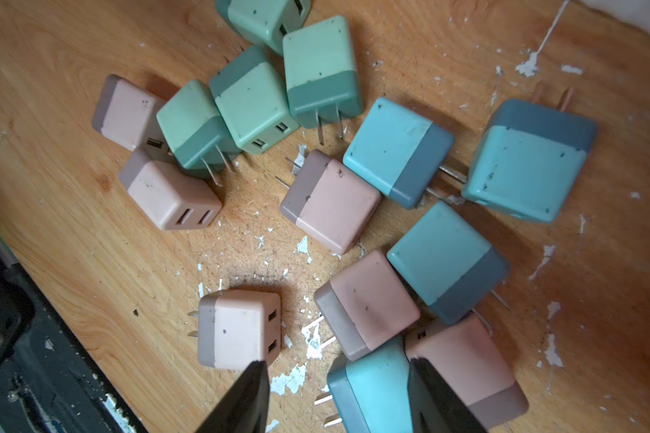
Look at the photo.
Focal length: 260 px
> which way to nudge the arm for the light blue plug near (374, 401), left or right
right
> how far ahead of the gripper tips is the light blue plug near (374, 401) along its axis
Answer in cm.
2.0 cm
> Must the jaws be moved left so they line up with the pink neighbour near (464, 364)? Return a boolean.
false
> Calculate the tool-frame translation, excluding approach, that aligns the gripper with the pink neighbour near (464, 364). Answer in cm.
right 6.0 cm, down 2.4 cm
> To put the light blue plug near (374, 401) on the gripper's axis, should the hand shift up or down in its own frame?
down
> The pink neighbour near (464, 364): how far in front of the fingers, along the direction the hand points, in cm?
2.2 cm
